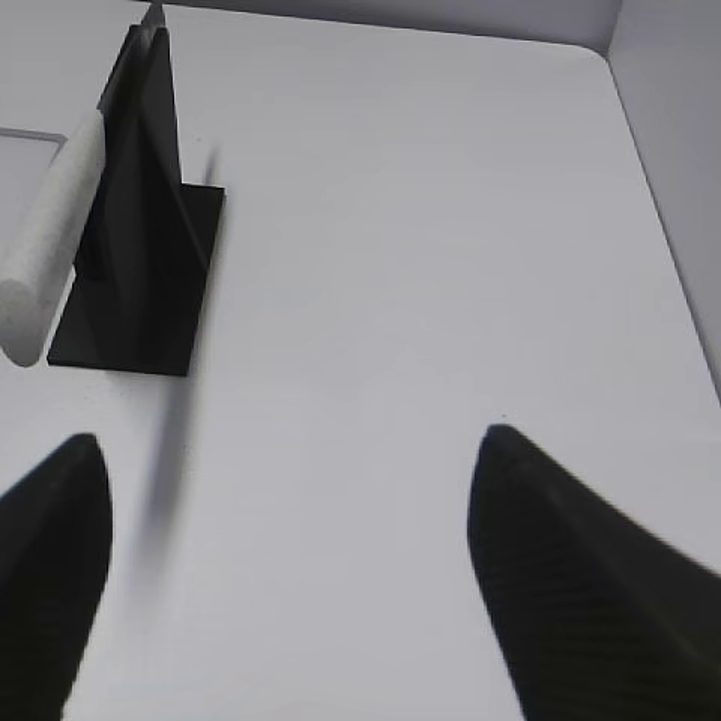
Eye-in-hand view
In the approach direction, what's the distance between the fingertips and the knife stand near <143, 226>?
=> 0.29 meters
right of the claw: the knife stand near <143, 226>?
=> No
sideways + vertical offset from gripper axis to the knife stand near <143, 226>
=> Left 0.08 meters / down 0.04 meters
